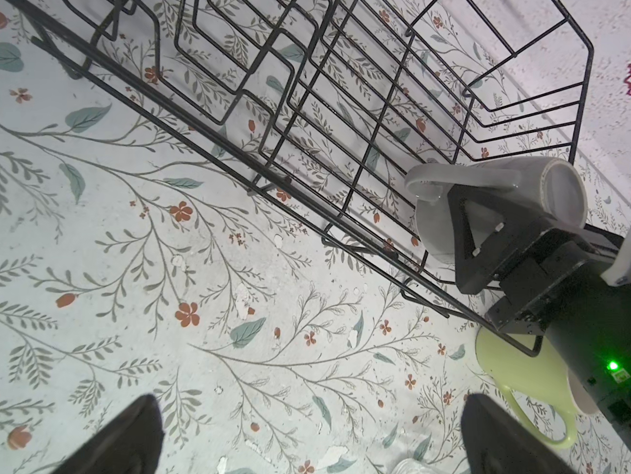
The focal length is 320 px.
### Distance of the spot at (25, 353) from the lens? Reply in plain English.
The spot at (25, 353) has a depth from the camera of 0.210 m.

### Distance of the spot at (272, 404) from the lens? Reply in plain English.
The spot at (272, 404) has a depth from the camera of 0.279 m.

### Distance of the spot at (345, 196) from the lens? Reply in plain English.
The spot at (345, 196) has a depth from the camera of 0.330 m.

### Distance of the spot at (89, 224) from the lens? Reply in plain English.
The spot at (89, 224) has a depth from the camera of 0.231 m.

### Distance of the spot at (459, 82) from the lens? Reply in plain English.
The spot at (459, 82) has a depth from the camera of 0.429 m.

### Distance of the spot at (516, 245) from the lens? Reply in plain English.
The spot at (516, 245) has a depth from the camera of 0.196 m.

